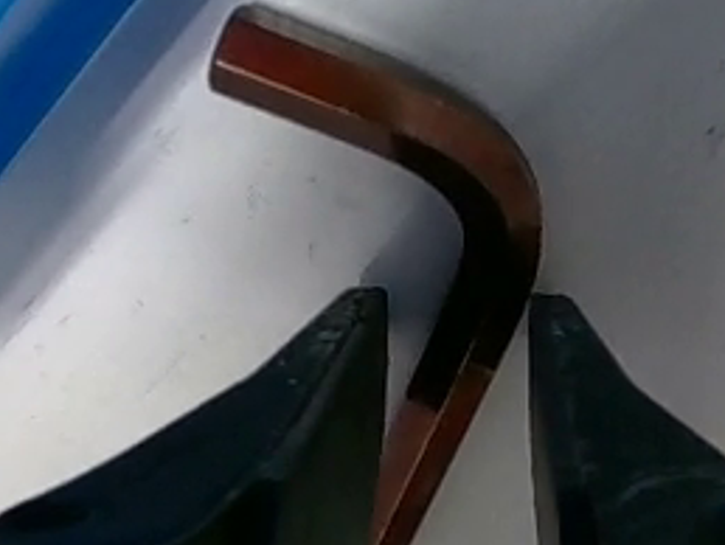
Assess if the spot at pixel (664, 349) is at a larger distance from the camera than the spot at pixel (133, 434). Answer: no
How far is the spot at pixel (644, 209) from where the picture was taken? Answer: ~140 mm
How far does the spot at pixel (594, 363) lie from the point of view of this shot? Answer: ~112 mm
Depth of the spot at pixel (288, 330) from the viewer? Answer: ~160 mm
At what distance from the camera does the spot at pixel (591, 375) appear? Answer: ~109 mm
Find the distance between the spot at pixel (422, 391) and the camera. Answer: ~157 mm
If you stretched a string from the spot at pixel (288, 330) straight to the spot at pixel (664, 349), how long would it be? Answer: ~53 mm
